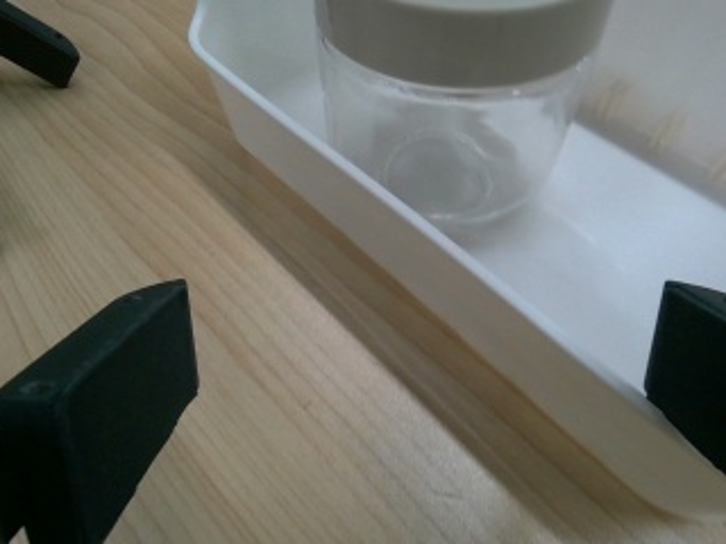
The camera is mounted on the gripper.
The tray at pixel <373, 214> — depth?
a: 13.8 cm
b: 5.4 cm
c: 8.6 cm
a
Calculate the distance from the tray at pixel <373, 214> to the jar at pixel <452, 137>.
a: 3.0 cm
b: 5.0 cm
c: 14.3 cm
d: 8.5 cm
a
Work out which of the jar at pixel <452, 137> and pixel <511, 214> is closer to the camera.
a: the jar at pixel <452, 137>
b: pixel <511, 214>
a
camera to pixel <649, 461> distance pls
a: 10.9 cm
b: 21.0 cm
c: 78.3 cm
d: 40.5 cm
a
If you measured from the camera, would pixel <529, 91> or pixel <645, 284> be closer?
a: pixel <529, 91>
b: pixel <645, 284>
a
